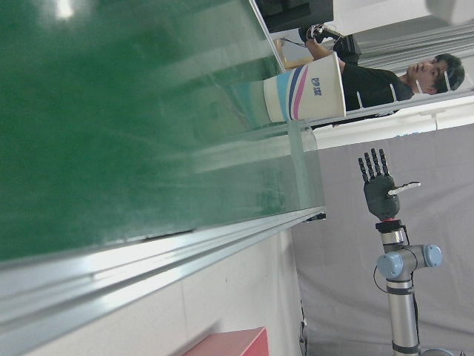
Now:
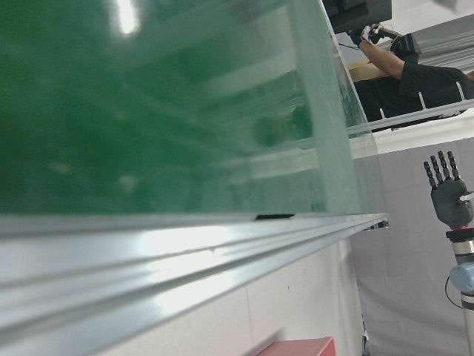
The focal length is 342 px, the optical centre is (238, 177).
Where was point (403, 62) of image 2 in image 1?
[343, 63]
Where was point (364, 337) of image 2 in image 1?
[302, 322]
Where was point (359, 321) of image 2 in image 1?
[298, 307]
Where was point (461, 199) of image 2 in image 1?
[389, 193]
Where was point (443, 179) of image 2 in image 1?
[374, 175]
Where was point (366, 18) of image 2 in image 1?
[308, 19]
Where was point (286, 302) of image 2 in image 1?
[224, 294]
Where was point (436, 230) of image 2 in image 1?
[368, 221]
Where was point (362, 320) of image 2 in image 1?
[301, 306]
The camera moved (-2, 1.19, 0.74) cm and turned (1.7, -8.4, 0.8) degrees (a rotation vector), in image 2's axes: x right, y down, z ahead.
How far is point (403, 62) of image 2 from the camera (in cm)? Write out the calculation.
In image 1: (343, 63)
Lens distortion: small
With the camera's turn undone = (343, 63) rotated by (-1.7, 8.4, -0.8) degrees = (398, 66)
Parallax in x = 398 - 403 = -5 px, too small to triangulate
Depth by eye ~ 161.9 cm
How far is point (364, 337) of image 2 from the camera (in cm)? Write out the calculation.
In image 1: (302, 322)
Lens distortion: small
With the camera's turn undone = (302, 322) rotated by (-1.7, 8.4, -0.8) degrees = (359, 339)
Parallax in x = 359 - 364 = -5 px, too small to triangulate
Depth by eye ~ 145.7 cm
